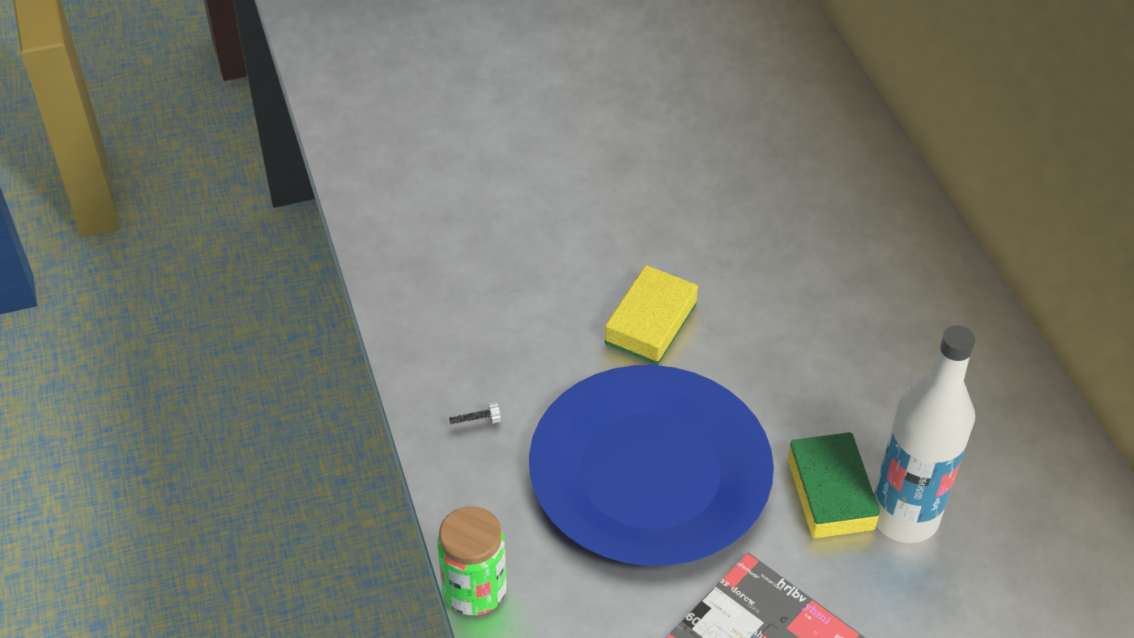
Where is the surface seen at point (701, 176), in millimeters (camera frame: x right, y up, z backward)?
(176, 186, -2066)

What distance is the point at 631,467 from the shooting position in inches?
69.38

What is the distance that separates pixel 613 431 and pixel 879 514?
0.309 meters

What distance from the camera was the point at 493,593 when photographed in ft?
5.317

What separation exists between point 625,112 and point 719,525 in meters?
0.674

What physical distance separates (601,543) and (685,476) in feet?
0.445

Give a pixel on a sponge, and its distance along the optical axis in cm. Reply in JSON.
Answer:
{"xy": [650, 314], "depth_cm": 186.6}

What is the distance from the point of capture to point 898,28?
6.803ft

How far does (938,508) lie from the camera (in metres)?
1.666

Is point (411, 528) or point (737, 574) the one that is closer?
point (737, 574)

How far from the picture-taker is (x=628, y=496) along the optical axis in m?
1.737

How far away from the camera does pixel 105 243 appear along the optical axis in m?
3.070

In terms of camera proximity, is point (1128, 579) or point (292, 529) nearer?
point (1128, 579)

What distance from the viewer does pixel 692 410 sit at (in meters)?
1.809

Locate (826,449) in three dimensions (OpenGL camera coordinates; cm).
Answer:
(28.5, -14.4, -174.3)

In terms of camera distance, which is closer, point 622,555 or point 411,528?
point 622,555

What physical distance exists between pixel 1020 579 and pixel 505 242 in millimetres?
737

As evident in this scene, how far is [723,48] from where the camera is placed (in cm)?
223.1
